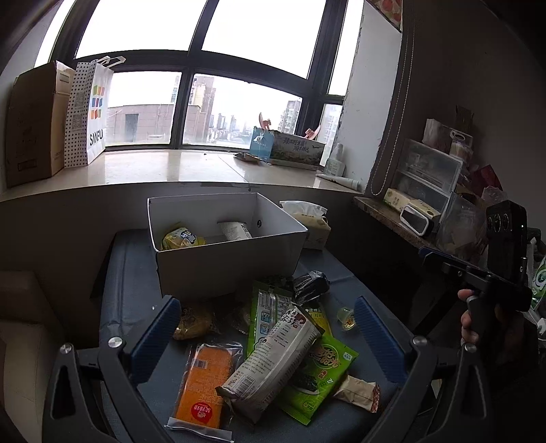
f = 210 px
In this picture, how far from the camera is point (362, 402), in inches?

8.4 inches

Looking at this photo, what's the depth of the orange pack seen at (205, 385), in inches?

8.3 inches

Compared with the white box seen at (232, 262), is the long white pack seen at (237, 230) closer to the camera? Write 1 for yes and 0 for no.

0

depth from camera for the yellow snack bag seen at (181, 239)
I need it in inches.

16.2 inches

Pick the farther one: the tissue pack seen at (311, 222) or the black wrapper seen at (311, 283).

The tissue pack

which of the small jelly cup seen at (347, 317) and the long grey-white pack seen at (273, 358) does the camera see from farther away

The small jelly cup

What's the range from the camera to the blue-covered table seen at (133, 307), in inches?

11.6 inches

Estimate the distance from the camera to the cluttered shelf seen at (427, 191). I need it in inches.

29.5 inches

